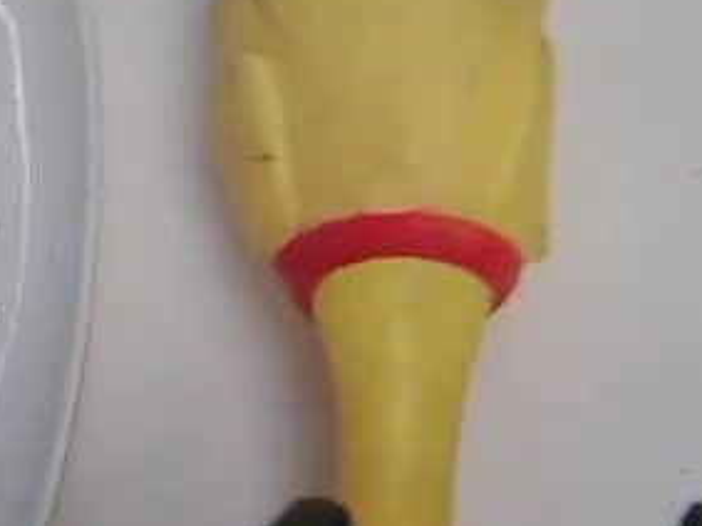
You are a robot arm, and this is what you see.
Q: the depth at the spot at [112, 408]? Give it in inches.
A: It's about 11.6in away.
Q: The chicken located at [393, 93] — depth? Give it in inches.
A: About 10.2in.
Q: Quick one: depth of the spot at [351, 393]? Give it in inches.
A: Depth: 9.5in.
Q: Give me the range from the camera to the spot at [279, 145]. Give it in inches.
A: Roughly 10.4in.
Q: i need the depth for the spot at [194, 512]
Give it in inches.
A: Around 11.3in.
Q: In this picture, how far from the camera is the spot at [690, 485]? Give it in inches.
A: Depth: 11.2in.
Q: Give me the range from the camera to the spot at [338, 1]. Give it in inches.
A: I'd say 10.6in.
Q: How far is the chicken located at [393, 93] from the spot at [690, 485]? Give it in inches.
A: Estimated: 4.6in.
